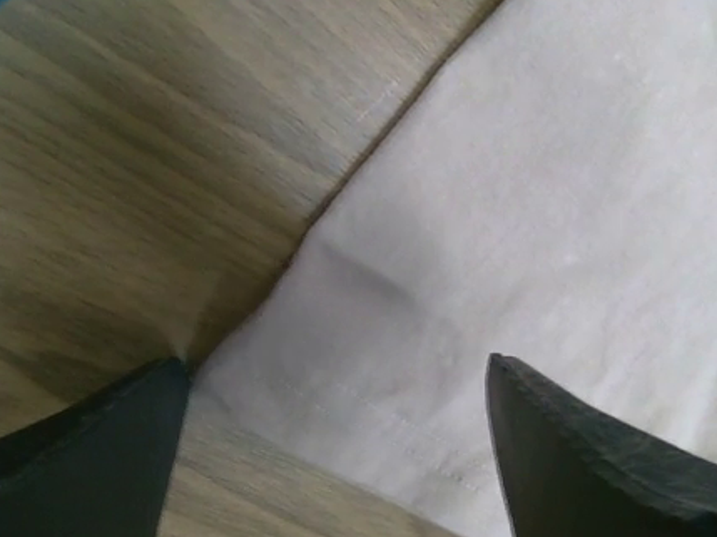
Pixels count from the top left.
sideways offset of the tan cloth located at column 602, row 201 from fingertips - Right: 7.0 centimeters.
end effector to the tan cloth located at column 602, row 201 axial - 4.7 centimeters.
